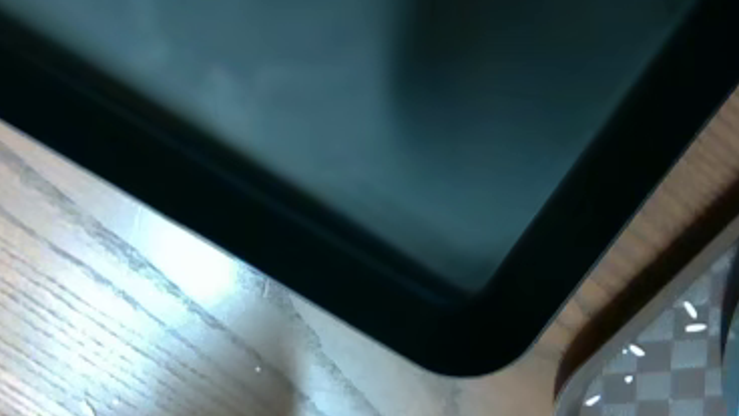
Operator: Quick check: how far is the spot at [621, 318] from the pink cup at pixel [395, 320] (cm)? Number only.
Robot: Pink cup not found.
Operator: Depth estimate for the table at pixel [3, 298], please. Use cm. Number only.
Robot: 24.7
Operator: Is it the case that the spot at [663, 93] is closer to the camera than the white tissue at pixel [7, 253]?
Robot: White tissue not visible.
